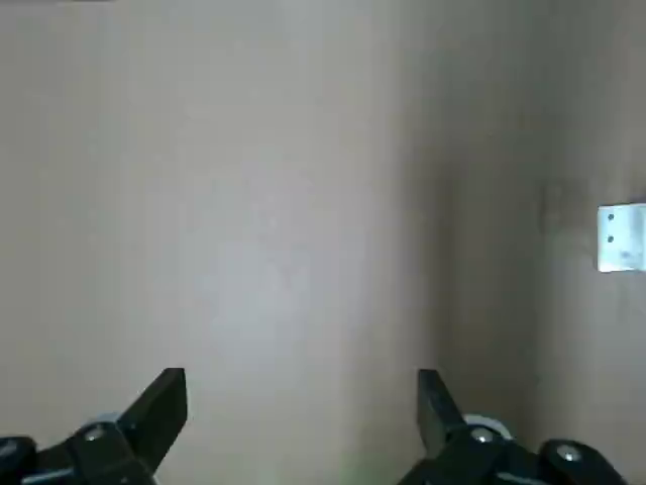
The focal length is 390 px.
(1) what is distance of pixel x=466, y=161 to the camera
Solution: About 579 millimetres.
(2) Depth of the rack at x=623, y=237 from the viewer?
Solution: It's roughly 583 millimetres from the lens.
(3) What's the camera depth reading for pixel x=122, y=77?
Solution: I'd estimate 580 millimetres.
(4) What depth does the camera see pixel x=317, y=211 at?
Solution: Maybe 601 millimetres.
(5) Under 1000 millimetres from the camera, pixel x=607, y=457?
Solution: Yes.
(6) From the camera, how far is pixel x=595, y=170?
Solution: It's about 573 millimetres away.
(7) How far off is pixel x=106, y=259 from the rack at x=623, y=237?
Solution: The distance is about 804 millimetres.
